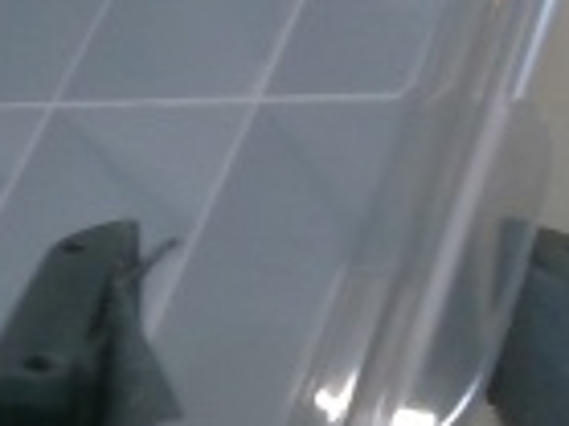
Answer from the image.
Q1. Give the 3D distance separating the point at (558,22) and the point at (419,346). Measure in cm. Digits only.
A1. 4.6

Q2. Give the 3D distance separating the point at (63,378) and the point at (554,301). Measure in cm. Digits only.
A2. 4.6

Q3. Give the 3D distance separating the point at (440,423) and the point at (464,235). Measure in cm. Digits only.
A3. 2.5

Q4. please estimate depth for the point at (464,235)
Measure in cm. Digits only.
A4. 9.1

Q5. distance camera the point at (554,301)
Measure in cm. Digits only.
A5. 8.6

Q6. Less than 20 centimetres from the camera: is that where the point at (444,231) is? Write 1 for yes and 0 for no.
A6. 1

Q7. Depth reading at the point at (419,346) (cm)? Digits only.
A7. 10.3

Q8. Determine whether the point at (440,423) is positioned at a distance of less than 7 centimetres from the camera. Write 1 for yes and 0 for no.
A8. 0

